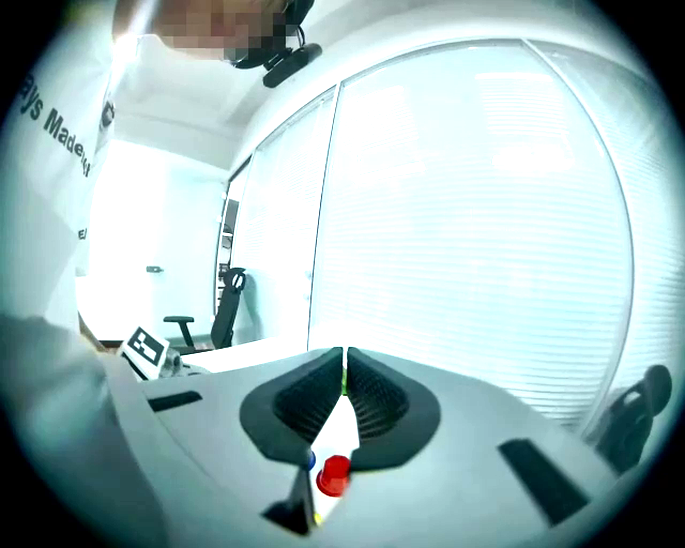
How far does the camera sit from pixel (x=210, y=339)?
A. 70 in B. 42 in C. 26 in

A

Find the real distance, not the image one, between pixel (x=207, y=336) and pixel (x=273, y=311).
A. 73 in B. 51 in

A

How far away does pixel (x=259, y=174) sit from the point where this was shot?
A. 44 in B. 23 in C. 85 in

A

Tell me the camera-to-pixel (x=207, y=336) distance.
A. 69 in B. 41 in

A

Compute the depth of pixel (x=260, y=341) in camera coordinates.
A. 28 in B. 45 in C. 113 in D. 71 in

A

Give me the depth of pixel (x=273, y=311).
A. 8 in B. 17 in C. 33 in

C

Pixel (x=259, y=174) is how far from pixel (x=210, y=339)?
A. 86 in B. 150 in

A

